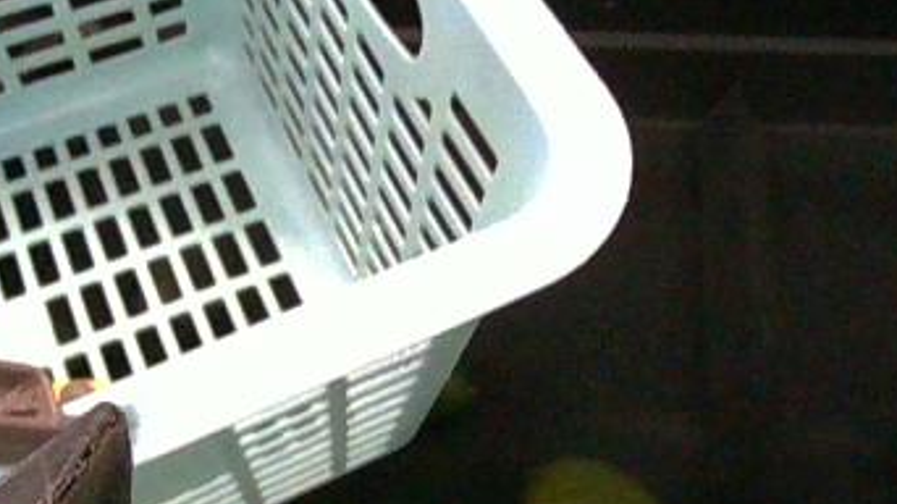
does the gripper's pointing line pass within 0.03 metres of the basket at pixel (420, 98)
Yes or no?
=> no
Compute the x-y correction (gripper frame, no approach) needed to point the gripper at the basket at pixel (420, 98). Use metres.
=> 0.023 metres to the left, 0.050 metres down
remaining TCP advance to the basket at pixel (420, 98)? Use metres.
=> 0.196 metres
